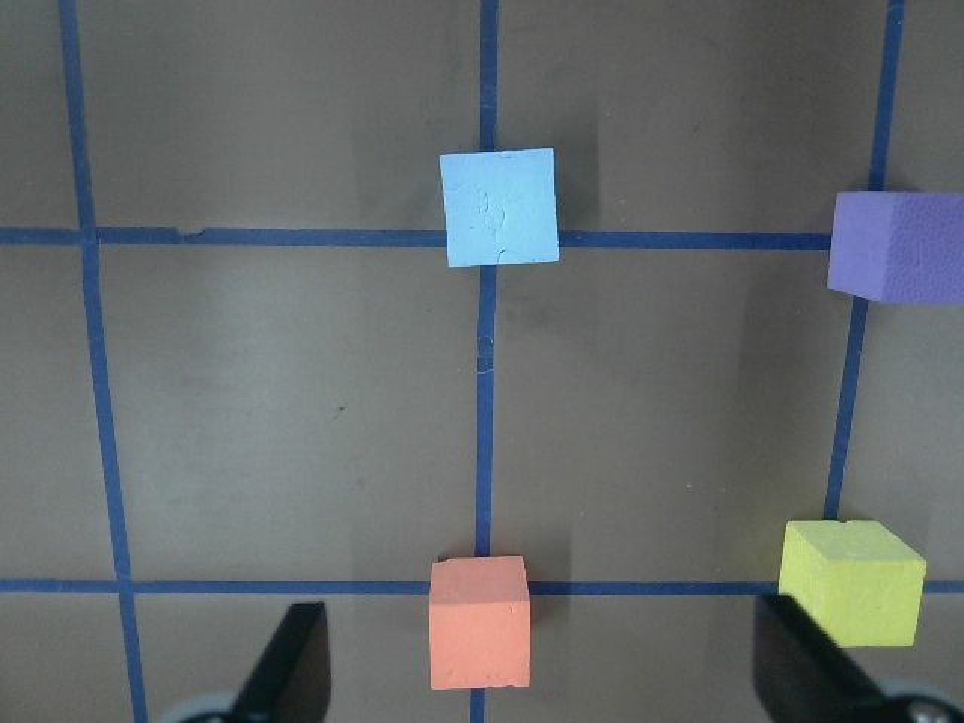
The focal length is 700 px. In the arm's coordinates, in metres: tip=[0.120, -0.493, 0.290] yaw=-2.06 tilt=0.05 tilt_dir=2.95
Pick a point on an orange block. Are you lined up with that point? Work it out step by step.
Orange block: pixel (479, 624)
Spot straight below the gripper: (498, 379)
Error right in the image ~ -0.016 m
Error up in the image ~ -0.142 m
Image right, in the arm's axes = (cos(yaw), sin(yaw)) = (cos(-2.06), sin(-2.06)) = (-0.470, -0.883)
Image up, in the arm's axes = (-sin(yaw), cos(yaw)) = (0.883, -0.470)
Move = error right * image right + error up * image up = -0.016 * (-0.470, -0.883) + (-0.142) * (0.883, -0.470) = (-0.118, 0.081) m
Target = tip + move = (0.120, -0.493) + (-0.118, 0.081) = (0.002, -0.412) m
Length of the move = sqrt((-0.118)**2 + 0.081**2) = 0.143 m
Lined up (within 0.02 m)? 0.143 >= 0.02, so no
